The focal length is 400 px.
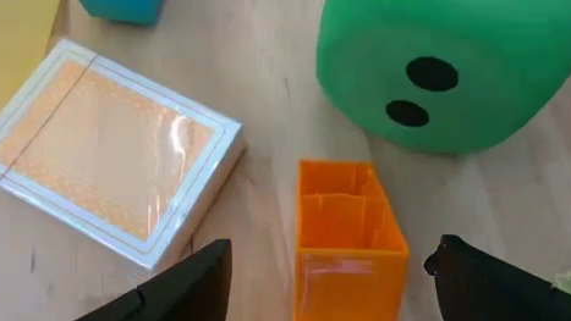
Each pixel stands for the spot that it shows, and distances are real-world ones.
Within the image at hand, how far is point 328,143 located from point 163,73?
8.5 cm

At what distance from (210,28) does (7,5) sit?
0.104 meters

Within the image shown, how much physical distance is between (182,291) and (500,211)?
0.145 meters

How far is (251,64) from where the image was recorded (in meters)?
0.194

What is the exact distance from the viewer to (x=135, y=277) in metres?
0.157

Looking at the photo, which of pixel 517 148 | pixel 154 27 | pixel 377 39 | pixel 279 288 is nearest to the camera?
pixel 377 39

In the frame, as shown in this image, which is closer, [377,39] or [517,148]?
[377,39]

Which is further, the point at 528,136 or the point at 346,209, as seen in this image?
the point at 528,136

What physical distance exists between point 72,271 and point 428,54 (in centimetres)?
15.5

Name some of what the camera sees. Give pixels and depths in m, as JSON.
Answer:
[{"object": "orange block", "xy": [345, 260], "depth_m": 0.106}, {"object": "green die", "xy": [465, 40], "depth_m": 0.112}]

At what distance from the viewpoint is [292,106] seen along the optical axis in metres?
0.185

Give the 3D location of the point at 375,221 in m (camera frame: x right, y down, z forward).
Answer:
(0.030, 0.020, 0.128)

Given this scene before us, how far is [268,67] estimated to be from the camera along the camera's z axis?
0.193 m

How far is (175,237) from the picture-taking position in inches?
5.74

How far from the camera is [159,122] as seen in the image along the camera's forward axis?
6.38 inches

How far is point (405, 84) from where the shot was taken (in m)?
0.137

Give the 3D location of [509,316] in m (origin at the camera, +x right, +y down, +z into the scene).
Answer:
(0.041, 0.029, 0.069)

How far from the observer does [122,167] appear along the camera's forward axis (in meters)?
0.155
